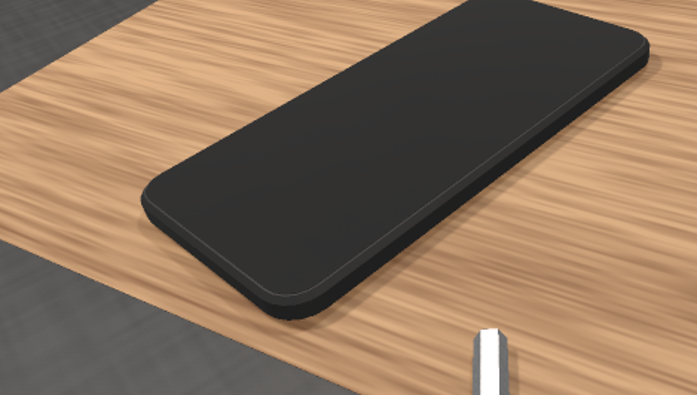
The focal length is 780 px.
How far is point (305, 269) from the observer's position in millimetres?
187

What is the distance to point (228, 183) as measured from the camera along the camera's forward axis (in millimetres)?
220

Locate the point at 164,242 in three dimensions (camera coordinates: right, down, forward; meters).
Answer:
(-0.049, 0.012, 0.218)

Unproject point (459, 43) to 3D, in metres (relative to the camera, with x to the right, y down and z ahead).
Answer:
(0.037, -0.051, 0.260)

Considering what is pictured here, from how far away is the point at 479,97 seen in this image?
0.232 metres

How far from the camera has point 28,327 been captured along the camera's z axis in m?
0.201

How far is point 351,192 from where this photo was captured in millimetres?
207

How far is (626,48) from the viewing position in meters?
0.240

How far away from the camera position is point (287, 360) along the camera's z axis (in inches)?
6.96

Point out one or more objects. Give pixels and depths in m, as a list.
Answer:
- phone (387, 149): 0.219 m

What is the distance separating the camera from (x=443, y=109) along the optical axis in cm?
23.1
